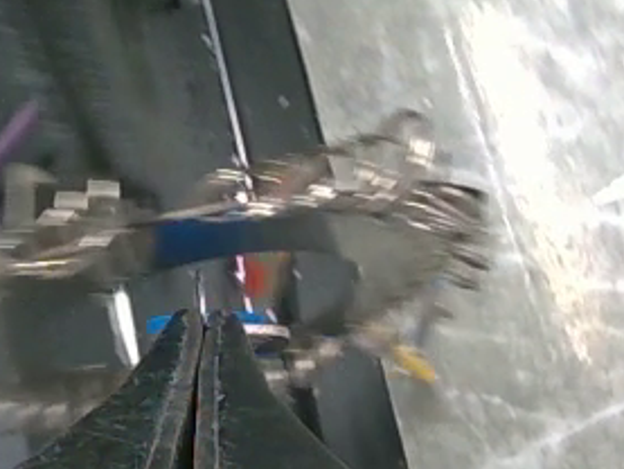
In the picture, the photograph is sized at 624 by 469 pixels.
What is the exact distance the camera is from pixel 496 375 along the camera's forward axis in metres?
0.36

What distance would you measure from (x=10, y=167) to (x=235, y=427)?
0.35 m

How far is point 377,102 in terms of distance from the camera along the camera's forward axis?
39.9 cm

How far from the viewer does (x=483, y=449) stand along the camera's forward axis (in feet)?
1.15

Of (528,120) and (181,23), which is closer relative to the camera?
(528,120)

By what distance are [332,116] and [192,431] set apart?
31.5 centimetres

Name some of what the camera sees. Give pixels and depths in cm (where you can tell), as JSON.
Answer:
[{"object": "blue key", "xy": [224, 233], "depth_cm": 16.6}, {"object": "keyring", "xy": [5, 350]}]

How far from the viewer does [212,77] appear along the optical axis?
1.363 ft

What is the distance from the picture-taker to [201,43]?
0.42m

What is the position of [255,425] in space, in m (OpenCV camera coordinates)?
(-0.006, 0.020, 0.095)

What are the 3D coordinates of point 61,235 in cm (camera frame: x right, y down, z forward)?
(-4.6, 0.0, 15.9)

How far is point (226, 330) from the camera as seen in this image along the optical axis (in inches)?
5.19

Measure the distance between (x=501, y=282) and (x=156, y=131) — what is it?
24.0 cm

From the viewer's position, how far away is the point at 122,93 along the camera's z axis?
14.1cm

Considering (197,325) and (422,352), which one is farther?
(422,352)

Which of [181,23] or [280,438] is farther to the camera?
[181,23]

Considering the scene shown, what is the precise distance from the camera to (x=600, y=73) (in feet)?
1.27

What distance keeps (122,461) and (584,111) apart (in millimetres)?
336
